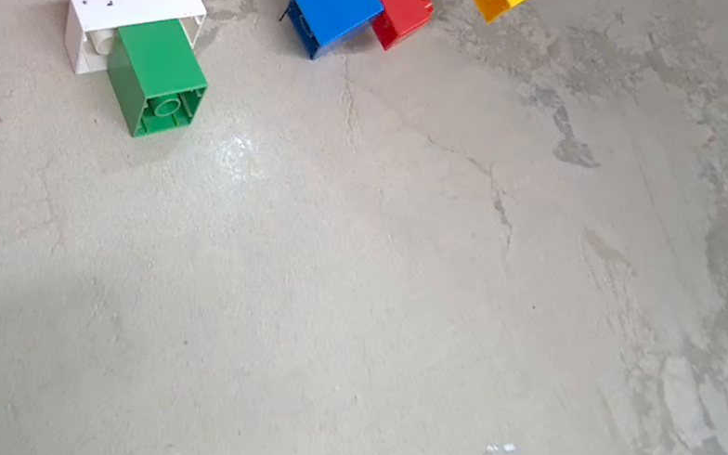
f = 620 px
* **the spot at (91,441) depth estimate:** 0.223 m.
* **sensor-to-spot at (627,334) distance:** 0.381 m.
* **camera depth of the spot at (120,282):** 0.249 m.
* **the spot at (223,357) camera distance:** 0.261 m.
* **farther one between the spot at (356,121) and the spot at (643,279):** The spot at (643,279).
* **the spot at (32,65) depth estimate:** 0.266 m.
